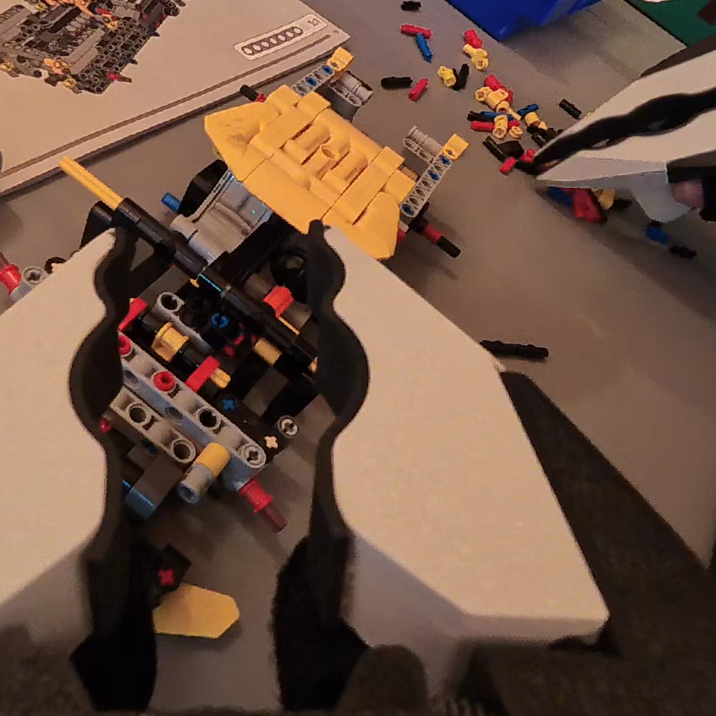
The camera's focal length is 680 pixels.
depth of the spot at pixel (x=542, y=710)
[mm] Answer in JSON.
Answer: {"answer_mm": 64}
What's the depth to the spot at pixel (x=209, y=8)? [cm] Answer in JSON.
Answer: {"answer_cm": 34.7}
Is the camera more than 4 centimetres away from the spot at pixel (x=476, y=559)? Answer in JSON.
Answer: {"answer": true}
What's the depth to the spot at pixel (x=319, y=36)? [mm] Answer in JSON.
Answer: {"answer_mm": 384}
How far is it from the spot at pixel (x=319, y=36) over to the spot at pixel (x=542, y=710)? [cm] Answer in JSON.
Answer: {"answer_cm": 38.9}
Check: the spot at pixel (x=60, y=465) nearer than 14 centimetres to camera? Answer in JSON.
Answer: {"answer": true}
